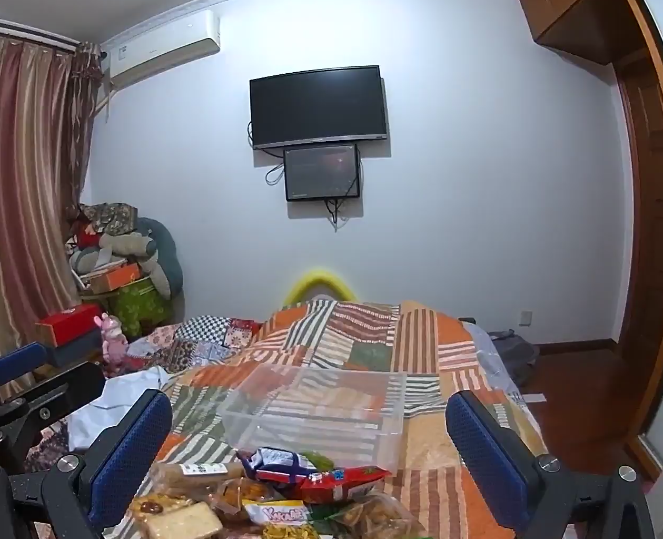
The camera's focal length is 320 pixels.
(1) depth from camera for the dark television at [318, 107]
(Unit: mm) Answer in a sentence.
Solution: Looking through the camera, the dark television at [318, 107] is about 1594 mm away.
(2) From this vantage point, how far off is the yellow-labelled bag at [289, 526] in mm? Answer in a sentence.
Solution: The yellow-labelled bag at [289, 526] is at a depth of 226 mm.
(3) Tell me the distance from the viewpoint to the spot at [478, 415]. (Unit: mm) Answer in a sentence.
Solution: The spot at [478, 415] is at a depth of 93 mm.
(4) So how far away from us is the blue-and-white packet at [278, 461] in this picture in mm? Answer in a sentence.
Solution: The depth of the blue-and-white packet at [278, 461] is 306 mm.
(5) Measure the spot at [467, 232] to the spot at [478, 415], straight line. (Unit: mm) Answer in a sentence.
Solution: distance from the spot at [467, 232] to the spot at [478, 415] is roughly 1784 mm
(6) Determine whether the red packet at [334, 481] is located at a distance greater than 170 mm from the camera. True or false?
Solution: true
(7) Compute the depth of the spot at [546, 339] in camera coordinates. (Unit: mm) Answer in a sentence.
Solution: In camera coordinates, the spot at [546, 339] has a depth of 1776 mm.
